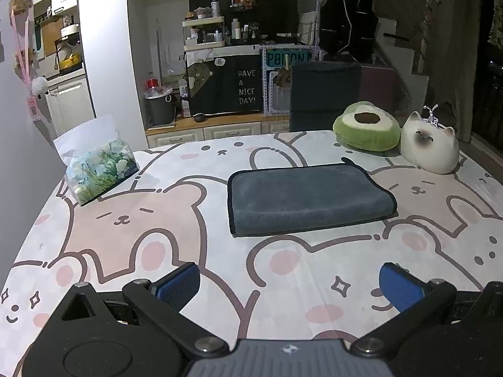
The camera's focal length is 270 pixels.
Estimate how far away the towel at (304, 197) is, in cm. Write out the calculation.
Actual size ≈ 30.1 cm
Edge pixels: (227, 207), (382, 187)
Apparent size = √((382 − 227)² + (207 − 187)²) = 156 px
Depth = focal length × actual size ÷ apparent size = 270 × 30.1 ÷ 156 = 52.1 cm
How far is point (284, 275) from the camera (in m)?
0.38
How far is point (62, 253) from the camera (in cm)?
37.6
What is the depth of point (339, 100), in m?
1.37
